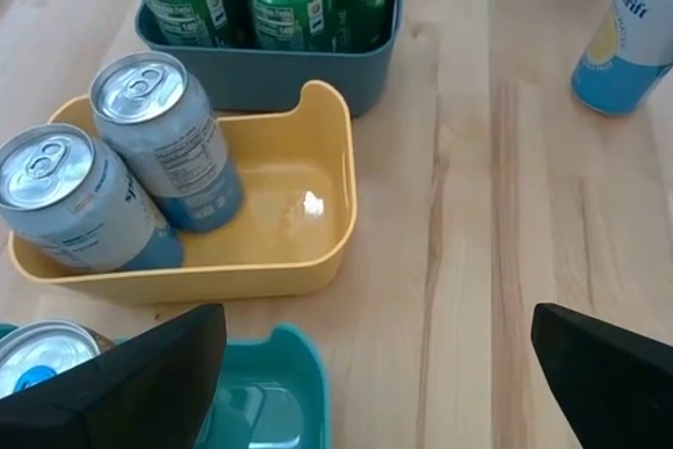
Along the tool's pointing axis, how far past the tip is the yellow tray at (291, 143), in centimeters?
26.1 centimeters
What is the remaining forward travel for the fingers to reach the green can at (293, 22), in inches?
9.7 inches
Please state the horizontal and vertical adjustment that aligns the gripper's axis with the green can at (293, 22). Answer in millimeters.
Left: 49 millimeters / up: 100 millimeters
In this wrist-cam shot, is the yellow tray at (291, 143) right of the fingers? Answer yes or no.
No
